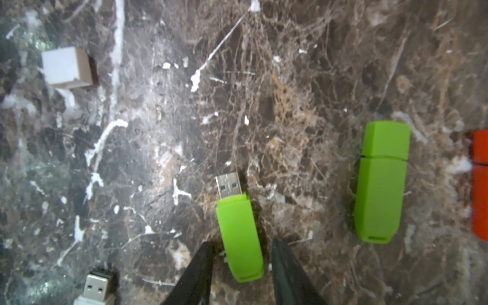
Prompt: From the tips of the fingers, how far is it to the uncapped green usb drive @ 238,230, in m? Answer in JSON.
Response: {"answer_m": 0.015}

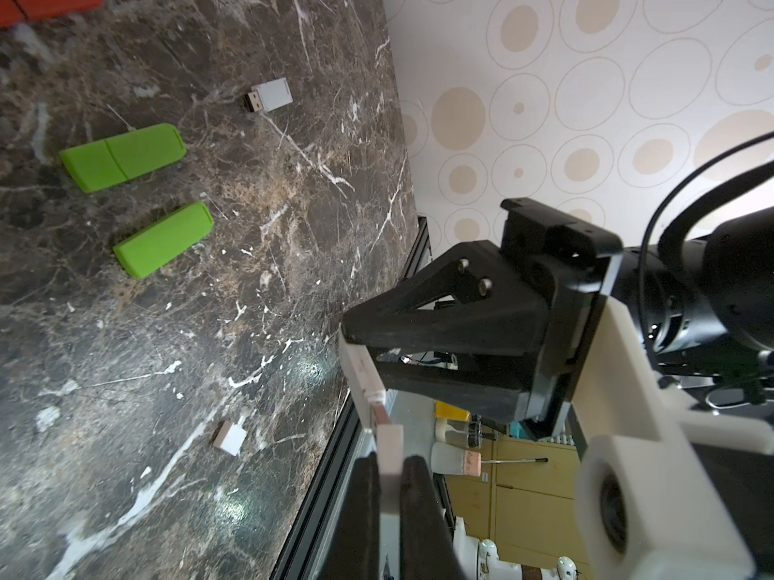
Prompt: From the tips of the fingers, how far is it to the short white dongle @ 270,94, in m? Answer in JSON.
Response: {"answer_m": 0.274}

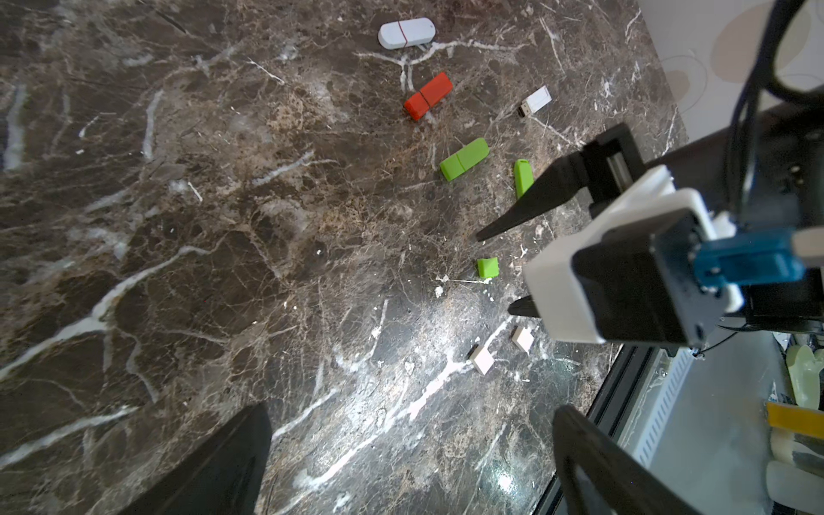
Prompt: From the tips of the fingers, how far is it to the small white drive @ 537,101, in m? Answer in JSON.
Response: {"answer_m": 0.350}

